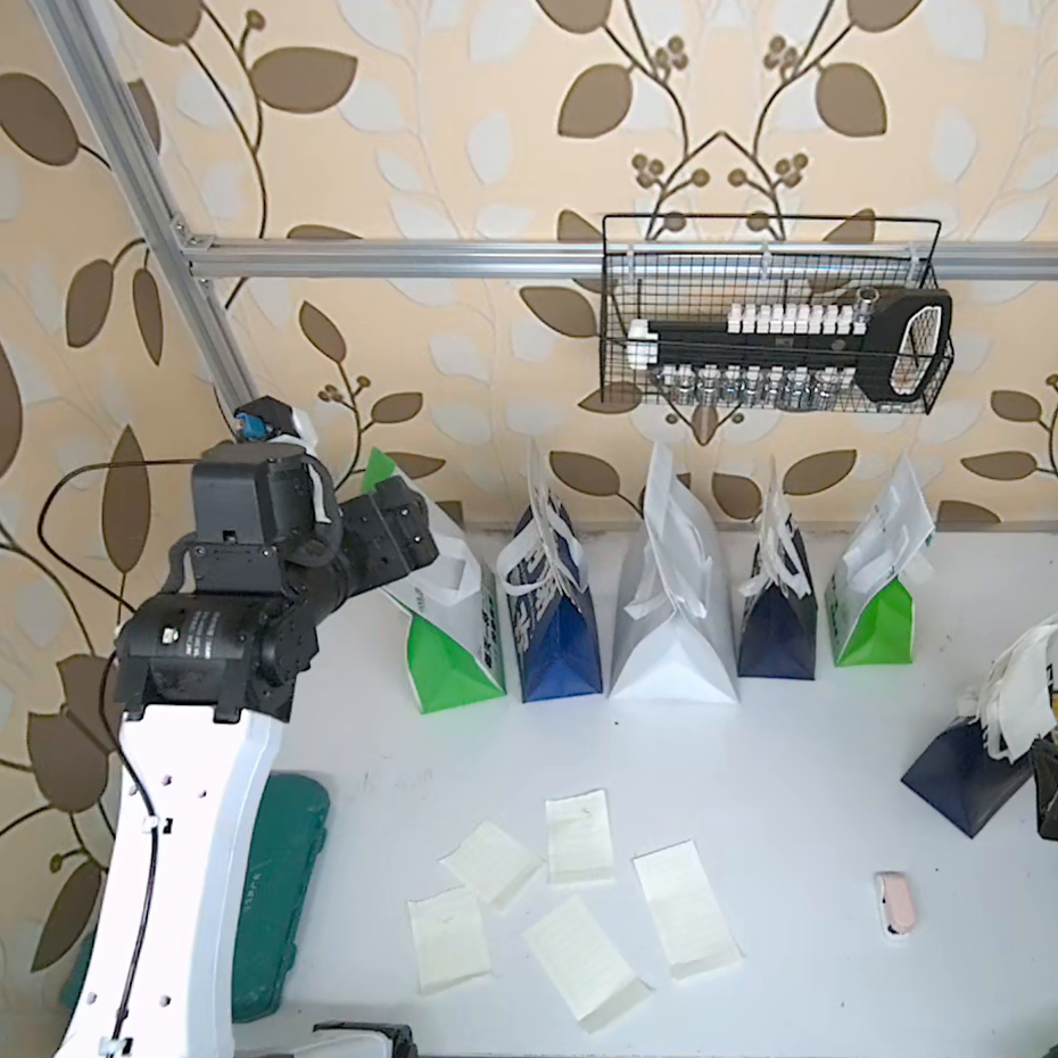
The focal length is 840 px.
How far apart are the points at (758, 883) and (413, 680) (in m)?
0.451
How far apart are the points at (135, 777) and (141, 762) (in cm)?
1.3
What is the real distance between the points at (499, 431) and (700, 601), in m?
0.396
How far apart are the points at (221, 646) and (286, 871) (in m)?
0.520
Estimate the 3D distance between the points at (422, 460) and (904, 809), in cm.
78.9
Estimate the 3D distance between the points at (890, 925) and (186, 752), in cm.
69.0
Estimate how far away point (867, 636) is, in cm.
105.0
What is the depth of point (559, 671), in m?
1.030
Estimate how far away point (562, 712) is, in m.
1.045
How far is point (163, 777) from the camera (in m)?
0.408
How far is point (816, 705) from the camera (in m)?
1.042
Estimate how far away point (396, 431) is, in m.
1.137
